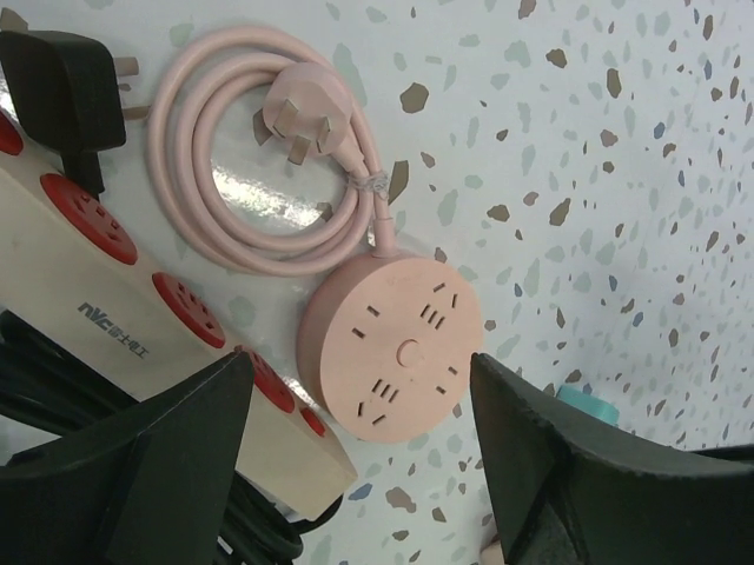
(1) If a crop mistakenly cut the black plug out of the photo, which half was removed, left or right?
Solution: left
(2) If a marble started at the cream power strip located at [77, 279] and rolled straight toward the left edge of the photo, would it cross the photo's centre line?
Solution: no
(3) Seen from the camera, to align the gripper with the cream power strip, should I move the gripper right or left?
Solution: left
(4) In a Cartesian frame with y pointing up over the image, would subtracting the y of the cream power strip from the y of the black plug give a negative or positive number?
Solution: positive
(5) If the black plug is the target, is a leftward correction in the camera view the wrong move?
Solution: no
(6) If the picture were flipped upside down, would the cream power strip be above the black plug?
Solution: yes
